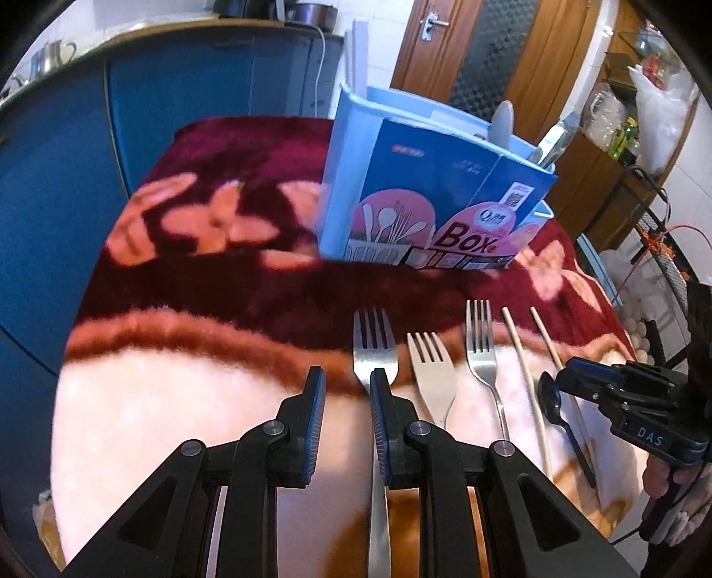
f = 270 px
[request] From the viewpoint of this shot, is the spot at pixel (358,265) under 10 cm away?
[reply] Nope.
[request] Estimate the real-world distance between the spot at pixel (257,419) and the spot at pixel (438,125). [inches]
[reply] 6.6 in.
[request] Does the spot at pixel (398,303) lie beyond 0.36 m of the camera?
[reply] Nope.
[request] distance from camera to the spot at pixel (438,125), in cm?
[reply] 10.8 cm.
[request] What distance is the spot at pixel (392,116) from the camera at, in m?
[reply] 0.103 m.
